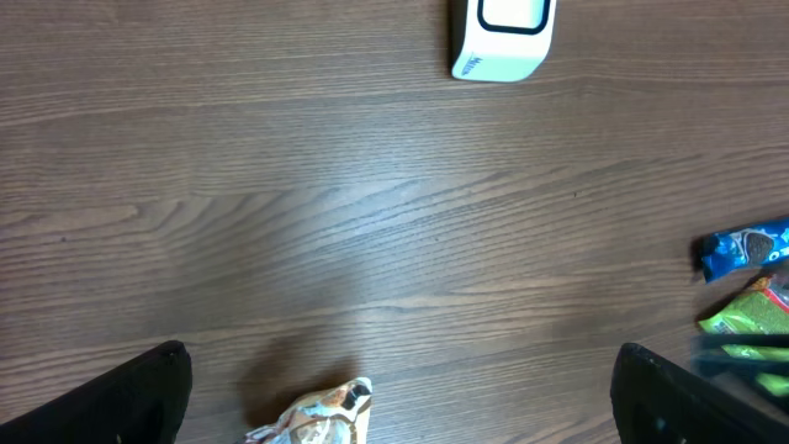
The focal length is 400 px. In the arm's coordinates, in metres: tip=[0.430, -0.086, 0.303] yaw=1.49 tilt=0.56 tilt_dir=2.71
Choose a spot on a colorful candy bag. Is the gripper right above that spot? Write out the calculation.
Colorful candy bag: pixel (327, 417)
Spot straight below the gripper: (329, 277)
Gap right in the picture ~ -0.003 m
Gap up in the picture ~ -0.116 m
Picture right, in the arm's axes = (cos(yaw), sin(yaw)) = (cos(1.49), sin(1.49)) = (0.081, 0.997)
Picture up, in the arm's axes = (-sin(yaw), cos(yaw)) = (-0.997, 0.081)
Move = gap right * picture right + gap up * picture up = -0.003 * (0.081, 0.997) + (-0.116) * (-0.997, 0.081) = (0.115, -0.012) m
Target = tip + move = (0.430, -0.086) + (0.115, -0.012) = (0.545, -0.098) m
Distance to move = sqrt(0.115**2 + (-0.012)**2) = 0.116 m
Lined up (within 0.02 m)? 0.116 >= 0.02, so no
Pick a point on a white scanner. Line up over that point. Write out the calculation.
White scanner: pixel (502, 28)
Spot straight below the gripper: (329, 277)
Gap right in the picture ~ 0.154 m
Gap up in the picture ~ 0.237 m
Picture right, in the arm's axes = (cos(yaw), sin(yaw)) = (cos(1.49), sin(1.49)) = (0.081, 0.997)
Picture up, in the arm's axes = (-sin(yaw), cos(yaw)) = (-0.997, 0.081)
Move = gap right * picture right + gap up * picture up = 0.154 * (0.081, 0.997) + 0.237 * (-0.997, 0.081) = (-0.224, 0.173) m
Target = tip + move = (0.430, -0.086) + (-0.224, 0.173) = (0.206, 0.087) m
Distance to move = sqrt((-0.224)**2 + 0.173**2) = 0.283 m
Lined up already (within 0.02 m)? 0.283 >= 0.02, so no
